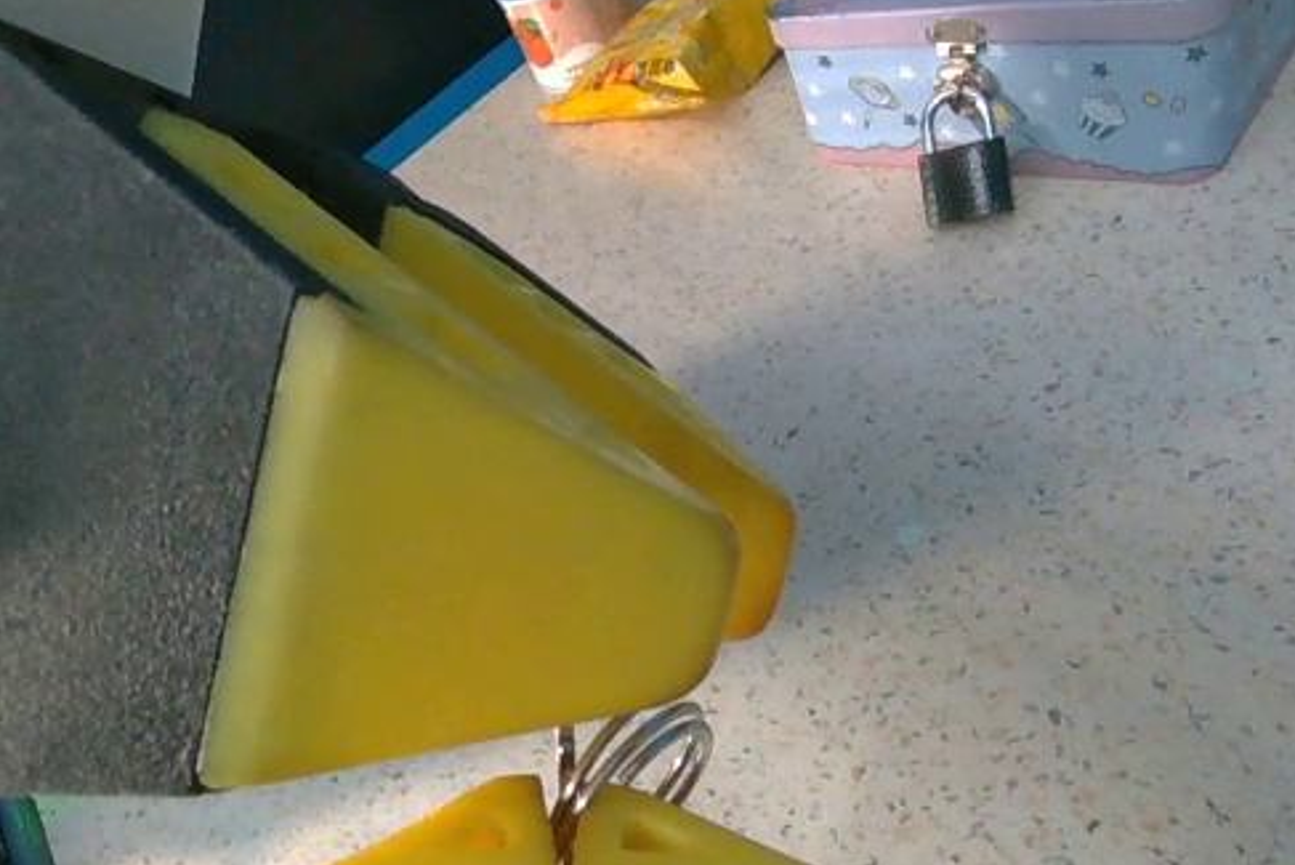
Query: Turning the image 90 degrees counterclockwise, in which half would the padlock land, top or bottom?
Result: Top
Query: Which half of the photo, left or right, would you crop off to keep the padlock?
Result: Left
